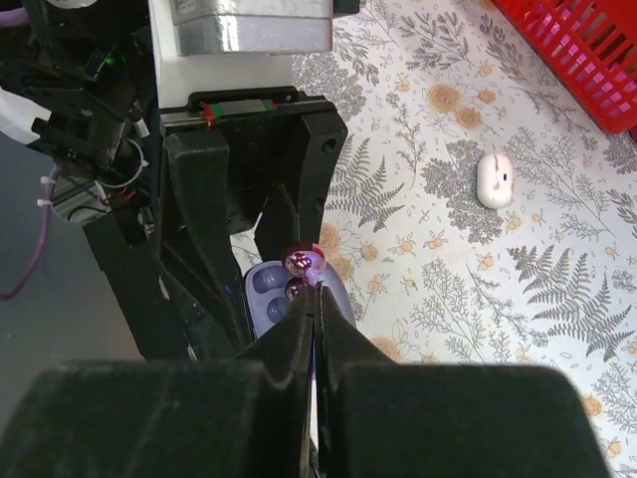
depth to the earbud at (304, 261)	15.3 cm
pixel (92, 310) distance from lens	45.9 cm
depth to the case at (267, 297)	19.0 cm
distant one of pixel (598, 295), pixel (233, 319)	pixel (598, 295)
measured depth of pixel (49, 362)	44.9 cm
pixel (132, 319) range from camera	45.4 cm
est. distance the case at (267, 297) to the earbud at (304, 261)	4.6 cm
pixel (88, 92) camera depth	23.0 cm
